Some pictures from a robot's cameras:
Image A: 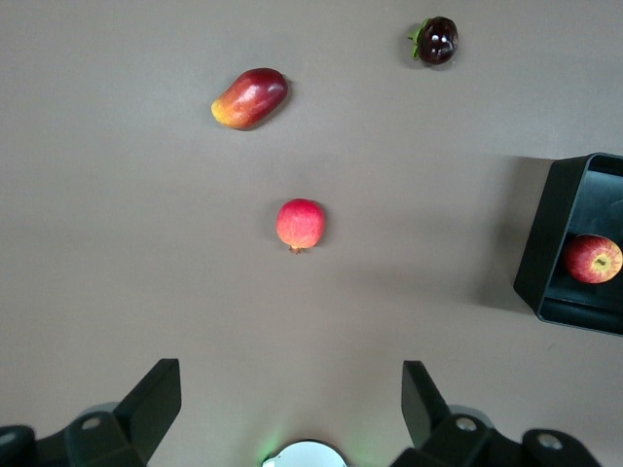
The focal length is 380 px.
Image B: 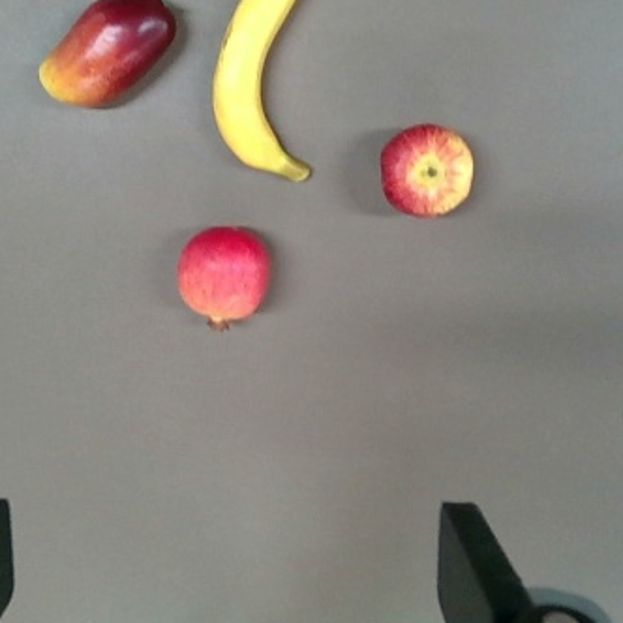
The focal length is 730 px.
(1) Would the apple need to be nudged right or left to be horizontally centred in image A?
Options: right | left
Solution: left
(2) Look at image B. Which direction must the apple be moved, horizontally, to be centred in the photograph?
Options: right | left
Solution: left
